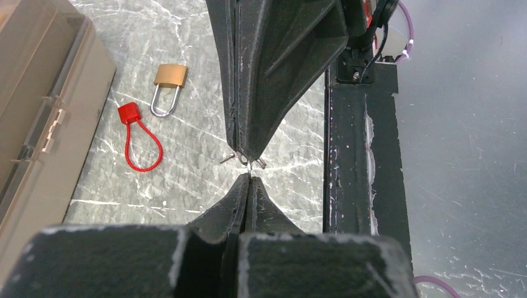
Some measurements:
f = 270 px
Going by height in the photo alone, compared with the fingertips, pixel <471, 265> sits lower.
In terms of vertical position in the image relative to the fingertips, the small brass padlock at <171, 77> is further up.
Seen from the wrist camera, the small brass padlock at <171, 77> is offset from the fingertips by 17.5 cm to the left.
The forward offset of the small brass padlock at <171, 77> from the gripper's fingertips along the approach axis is 35.4 cm.
